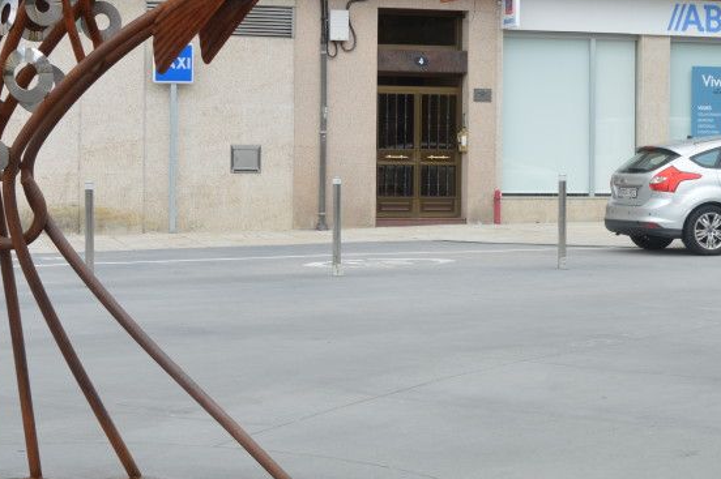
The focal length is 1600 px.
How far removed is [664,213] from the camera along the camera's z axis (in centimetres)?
1868

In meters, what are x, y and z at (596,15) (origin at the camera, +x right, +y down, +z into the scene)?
(4.05, -3.86, 27.25)

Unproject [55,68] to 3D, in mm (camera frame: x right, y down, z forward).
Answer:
(-1210, -681, 6388)

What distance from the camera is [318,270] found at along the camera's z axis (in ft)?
56.1

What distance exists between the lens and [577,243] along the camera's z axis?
70.3 ft

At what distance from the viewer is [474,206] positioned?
26817 millimetres

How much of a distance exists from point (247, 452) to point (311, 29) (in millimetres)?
19472

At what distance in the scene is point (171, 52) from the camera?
5.88 meters

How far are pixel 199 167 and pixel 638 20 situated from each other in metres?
8.14

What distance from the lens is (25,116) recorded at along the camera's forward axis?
2386 centimetres

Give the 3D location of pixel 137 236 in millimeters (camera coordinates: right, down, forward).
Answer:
(-3341, -46, 24270)

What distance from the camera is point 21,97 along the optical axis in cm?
630

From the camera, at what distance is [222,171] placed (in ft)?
83.6

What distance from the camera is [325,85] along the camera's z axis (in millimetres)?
25883
